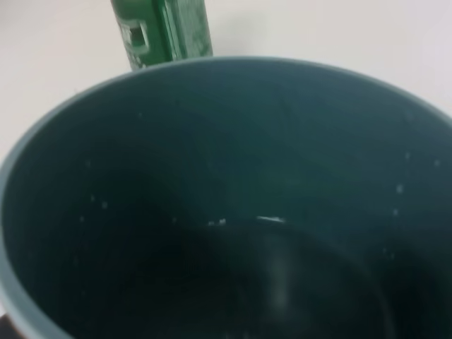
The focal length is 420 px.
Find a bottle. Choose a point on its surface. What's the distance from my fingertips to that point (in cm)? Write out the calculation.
Where the fingertips would meet: at (241, 281), depth ≈ 12.0 cm
Bottle: at (162, 31), depth ≈ 26.9 cm
Forward = object depth − fingertip depth = 26.9 − 12.0 = 14.9 cm
Right of the fingertips ≈ -4.3 cm
Down from the fingertips ≈ -11.9 cm
Straight-line distance = √(forward² + right² + down²) = √(14.9² + (-4.3)² + (-11.9)²) = 19.5 cm
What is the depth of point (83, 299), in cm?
11.1
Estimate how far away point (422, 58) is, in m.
0.32
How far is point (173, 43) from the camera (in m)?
0.28
